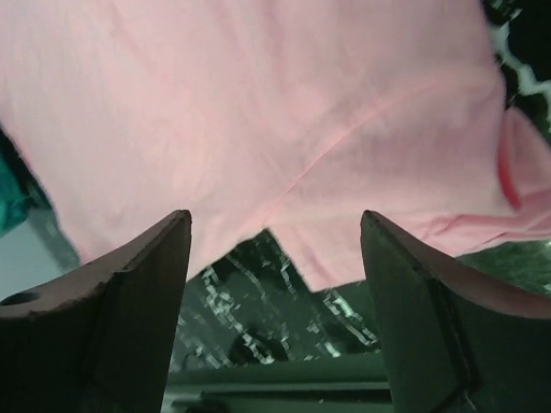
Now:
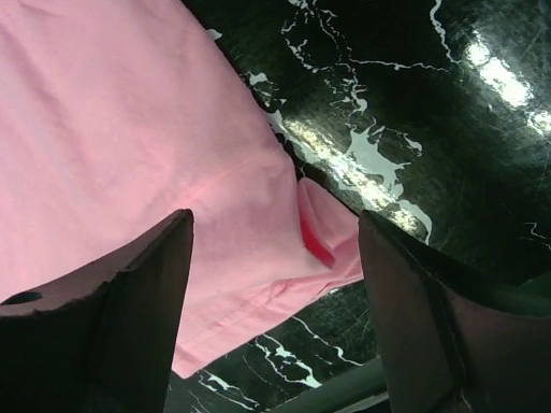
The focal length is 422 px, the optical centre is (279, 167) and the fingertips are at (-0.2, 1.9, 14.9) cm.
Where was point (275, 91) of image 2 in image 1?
out of view
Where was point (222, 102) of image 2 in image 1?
[443, 7]
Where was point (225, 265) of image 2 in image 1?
[395, 180]
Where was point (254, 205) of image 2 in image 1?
[444, 127]
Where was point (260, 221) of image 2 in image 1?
[449, 144]
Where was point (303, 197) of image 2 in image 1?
[506, 129]
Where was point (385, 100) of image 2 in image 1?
out of view
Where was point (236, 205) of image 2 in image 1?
[424, 124]
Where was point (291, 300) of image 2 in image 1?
[451, 243]
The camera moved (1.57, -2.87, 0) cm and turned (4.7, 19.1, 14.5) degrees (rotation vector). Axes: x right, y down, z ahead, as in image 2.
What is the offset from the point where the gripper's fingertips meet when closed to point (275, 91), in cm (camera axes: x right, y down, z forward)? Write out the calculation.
Match in image 1: out of view, so can't triangulate
Depth ≈ 17.8 cm
Right of the camera = (x - centre x) · depth / focal length = (275 - 279) · 17.8 / 422 = -0.2 cm
Down from the camera = (y - centre y) · depth / focal length = (91 - 167) · 17.8 / 422 = -3.2 cm
Offset = (right, down, depth) - fingertips = (-0.2, -3.2, 17.8) - (-0.2, 1.9, 14.9) = (0.0, -5.1, 2.9) cm
Between the fingers? no
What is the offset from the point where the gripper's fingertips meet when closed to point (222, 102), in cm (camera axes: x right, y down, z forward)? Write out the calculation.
Match in image 1: (443, 7)
Lens distortion: small
Without the rotation = (443, 7) rotated by (-4.7, -19.1, -14.5) degrees = (257, 37)
Parallax in y = 37 - 102 = -65 px
Pixels from centre = 37 - 167 = -130 px
Depth = (focal length · move down - pixels from centre · move ahead) / parallax = (422 · (-2.87) - (-130) · 0) / (-65) = (-1211.14 - 0) / (-65) = -1211.14 / (-65) = 18.6 cm
Right of the camera = (x - centre x) · depth / focal length = (222 - 279) · 18.6 / 422 = -2.5 cm
Down from the camera = (y - centre y) · depth / focal length = (102 - 167) · 18.6 / 422 = -2.9 cm
Offset = (right, down, depth) - fingertips = (-2.5, -2.9, 18.6) - (-0.2, 1.9, 14.9) = (-2.3, -4.8, 3.7) cm
Between the fingers? no
